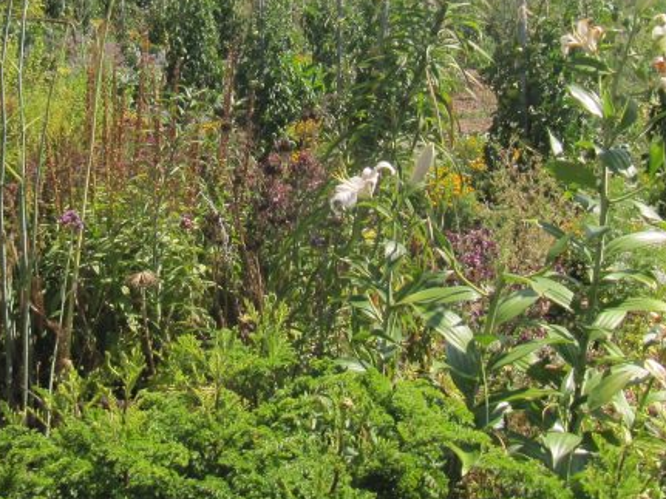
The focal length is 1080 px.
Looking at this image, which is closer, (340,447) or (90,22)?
(340,447)

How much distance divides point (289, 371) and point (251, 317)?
1.48ft

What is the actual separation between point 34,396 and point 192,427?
1.19m

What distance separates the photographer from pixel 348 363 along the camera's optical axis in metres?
2.47

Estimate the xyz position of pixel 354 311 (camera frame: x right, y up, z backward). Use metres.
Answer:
(0.06, -0.16, -2.93)

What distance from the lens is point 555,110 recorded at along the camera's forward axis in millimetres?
5594

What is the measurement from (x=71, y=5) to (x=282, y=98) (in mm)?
3063

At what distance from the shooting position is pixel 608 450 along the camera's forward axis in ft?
6.88

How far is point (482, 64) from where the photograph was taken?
350 cm

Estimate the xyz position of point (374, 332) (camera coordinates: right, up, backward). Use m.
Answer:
(0.10, -0.21, -2.76)

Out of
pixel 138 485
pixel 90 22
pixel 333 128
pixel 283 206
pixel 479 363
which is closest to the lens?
pixel 138 485

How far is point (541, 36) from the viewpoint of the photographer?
5890mm

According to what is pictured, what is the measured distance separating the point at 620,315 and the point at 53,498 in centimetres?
134

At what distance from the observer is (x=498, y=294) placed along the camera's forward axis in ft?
9.14

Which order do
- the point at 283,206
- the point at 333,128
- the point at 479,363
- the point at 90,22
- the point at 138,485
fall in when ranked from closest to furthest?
the point at 138,485 → the point at 479,363 → the point at 283,206 → the point at 333,128 → the point at 90,22

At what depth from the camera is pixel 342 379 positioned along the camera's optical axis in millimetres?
2192

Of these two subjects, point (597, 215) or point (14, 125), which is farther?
point (14, 125)

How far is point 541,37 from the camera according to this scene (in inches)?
232

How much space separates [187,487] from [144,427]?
341 mm

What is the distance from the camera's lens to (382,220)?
2.98 meters

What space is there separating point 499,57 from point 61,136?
310 centimetres

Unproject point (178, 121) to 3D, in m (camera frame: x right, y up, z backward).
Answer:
(-0.69, 0.58, -4.82)
